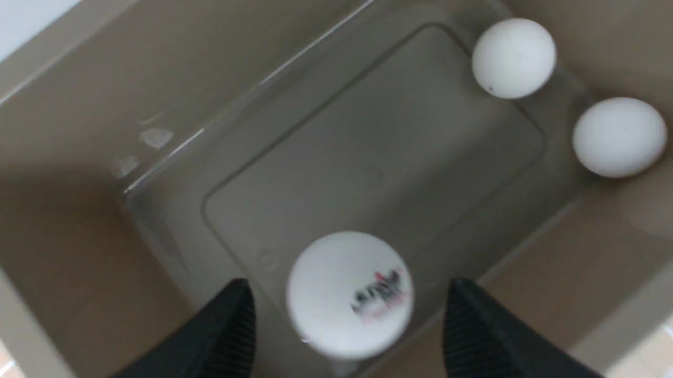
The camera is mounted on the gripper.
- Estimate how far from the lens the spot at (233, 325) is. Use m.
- About 0.097 metres.
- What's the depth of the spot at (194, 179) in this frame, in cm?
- It's 26.6 centimetres away.
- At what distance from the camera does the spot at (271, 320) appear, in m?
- That's 0.254 metres.
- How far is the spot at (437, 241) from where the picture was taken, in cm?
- Depth: 25.7 centimetres.
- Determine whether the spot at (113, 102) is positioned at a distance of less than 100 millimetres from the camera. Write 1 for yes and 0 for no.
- 0
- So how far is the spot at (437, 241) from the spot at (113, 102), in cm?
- Just about 17.2 centimetres.
